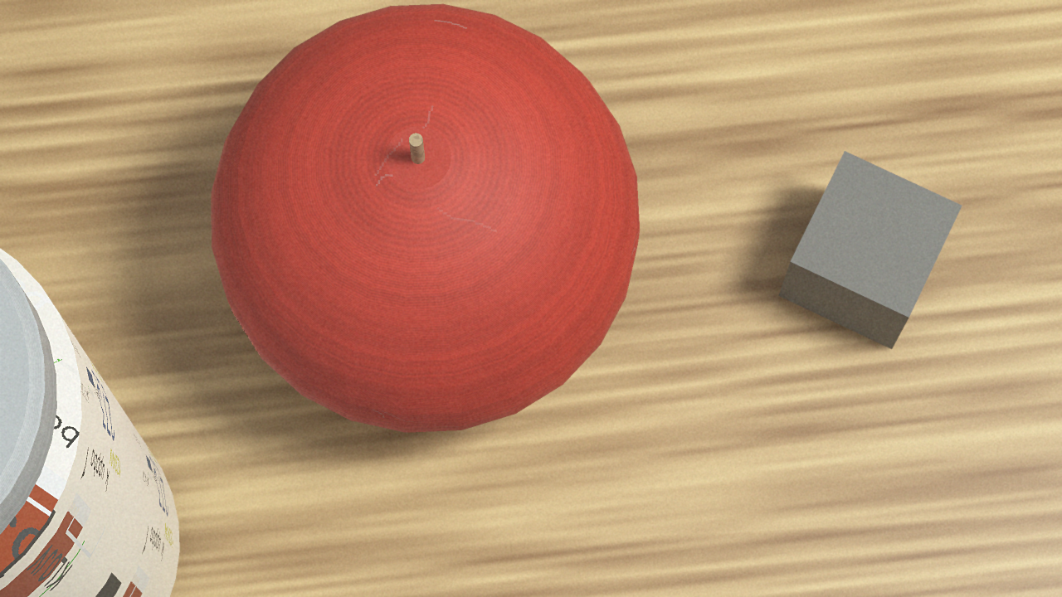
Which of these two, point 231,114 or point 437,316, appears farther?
point 231,114

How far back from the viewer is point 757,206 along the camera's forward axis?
22.32 inches

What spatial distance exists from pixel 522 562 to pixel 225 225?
97mm

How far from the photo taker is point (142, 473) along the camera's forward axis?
491 mm

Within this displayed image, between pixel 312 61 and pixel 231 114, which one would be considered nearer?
pixel 312 61

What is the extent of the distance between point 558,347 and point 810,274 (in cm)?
6.3

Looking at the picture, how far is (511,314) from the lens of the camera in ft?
1.617

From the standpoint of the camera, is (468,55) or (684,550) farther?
(684,550)

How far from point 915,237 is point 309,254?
0.418ft

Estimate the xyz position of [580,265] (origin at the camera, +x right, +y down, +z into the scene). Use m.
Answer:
(0.009, -0.006, 0.498)

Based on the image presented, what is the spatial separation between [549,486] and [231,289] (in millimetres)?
84

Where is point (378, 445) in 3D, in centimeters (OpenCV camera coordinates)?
(-3.2, 3.0, 55.3)

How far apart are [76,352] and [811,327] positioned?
0.186 m

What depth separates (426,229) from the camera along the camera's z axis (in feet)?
1.595

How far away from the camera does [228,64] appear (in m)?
0.575

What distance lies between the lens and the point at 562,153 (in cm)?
49.6

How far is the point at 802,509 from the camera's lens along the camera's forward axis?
1.804ft

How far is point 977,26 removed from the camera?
1.895ft

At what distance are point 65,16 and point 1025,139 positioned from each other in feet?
0.683

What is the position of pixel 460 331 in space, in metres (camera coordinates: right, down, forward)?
(-0.013, 0.006, 0.491)

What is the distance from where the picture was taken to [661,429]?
554mm
